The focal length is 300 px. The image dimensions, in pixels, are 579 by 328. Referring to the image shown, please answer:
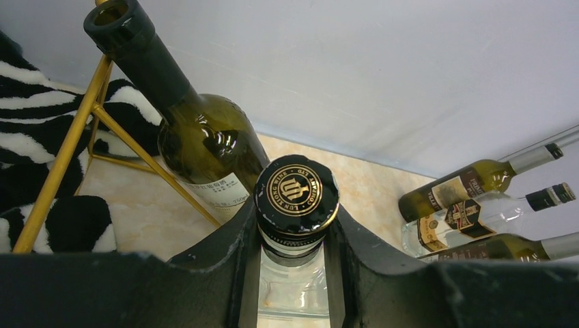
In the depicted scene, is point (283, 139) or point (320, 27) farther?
point (283, 139)

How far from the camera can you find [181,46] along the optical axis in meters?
0.345

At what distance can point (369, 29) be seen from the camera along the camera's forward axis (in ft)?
1.234

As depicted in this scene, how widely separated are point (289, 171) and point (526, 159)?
567 millimetres

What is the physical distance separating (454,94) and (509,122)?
24.9 cm

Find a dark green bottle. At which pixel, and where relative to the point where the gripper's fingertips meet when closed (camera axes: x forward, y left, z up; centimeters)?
(199, 140), offset (5.8, 6.7, 3.6)

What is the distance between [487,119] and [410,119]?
20.4 cm

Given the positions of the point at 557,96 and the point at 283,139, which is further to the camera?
the point at 557,96

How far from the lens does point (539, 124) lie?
71.0cm

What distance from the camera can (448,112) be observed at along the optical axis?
1.950 ft

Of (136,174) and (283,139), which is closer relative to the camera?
(136,174)

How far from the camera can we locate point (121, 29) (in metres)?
0.138

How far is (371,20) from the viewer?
36.4cm

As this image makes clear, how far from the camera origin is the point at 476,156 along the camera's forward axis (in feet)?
2.689

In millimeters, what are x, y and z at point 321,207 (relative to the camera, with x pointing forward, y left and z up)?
(103, -10, -15)

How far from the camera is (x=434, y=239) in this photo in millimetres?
550

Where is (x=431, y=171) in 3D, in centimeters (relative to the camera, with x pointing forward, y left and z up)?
(83.9, -39.1, -2.0)

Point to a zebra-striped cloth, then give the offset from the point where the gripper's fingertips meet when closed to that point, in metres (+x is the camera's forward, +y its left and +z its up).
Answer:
(41, 140), offset (0.080, 0.199, 0.038)

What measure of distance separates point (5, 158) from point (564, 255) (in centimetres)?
61.6
